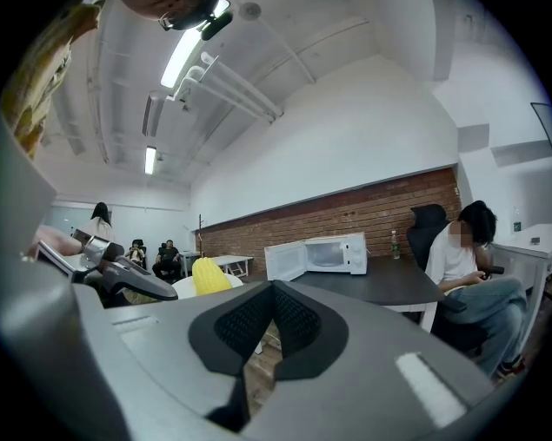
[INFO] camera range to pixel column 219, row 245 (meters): 2.9
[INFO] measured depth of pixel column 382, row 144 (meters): 0.9
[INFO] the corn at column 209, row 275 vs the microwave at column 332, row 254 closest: corn
